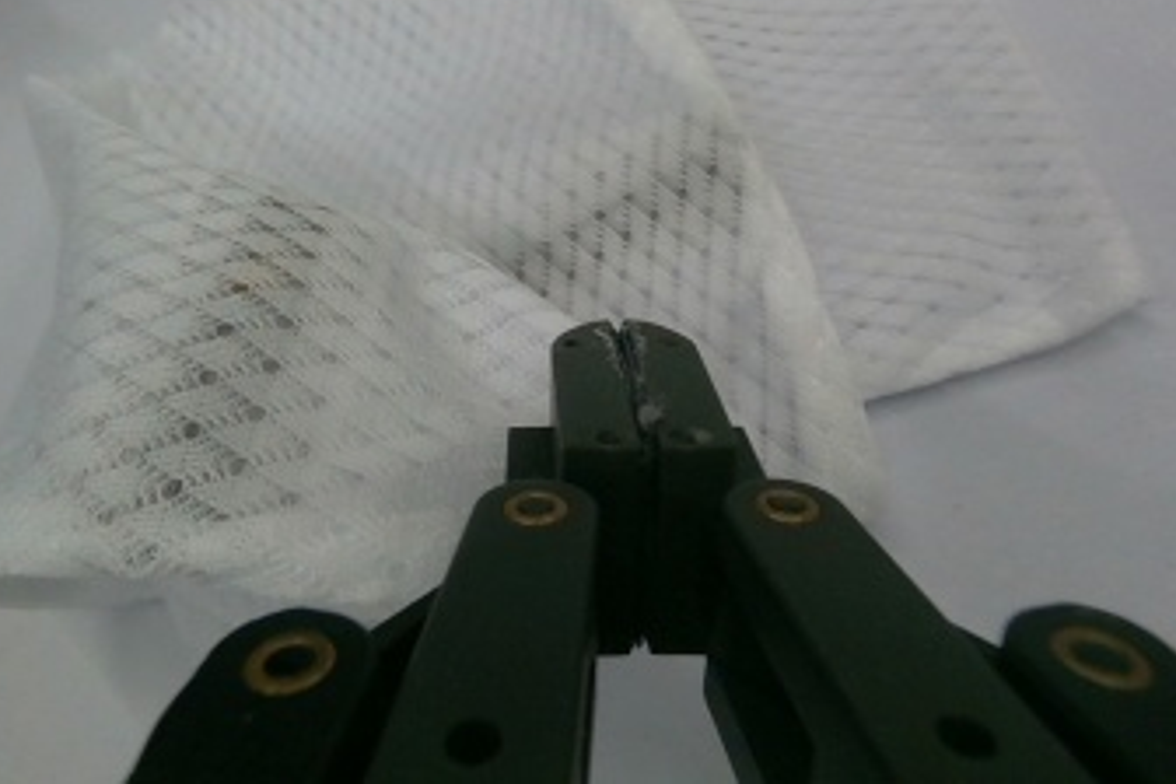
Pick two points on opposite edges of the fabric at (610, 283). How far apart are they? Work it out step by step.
Physical size ≈ 19.5 cm
Edge pixels: (61, 283), (1135, 283)
Size in the image = 1135 - 61 = 1074 px
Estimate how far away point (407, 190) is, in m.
0.177
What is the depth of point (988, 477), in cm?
13.4
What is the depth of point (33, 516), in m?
0.109
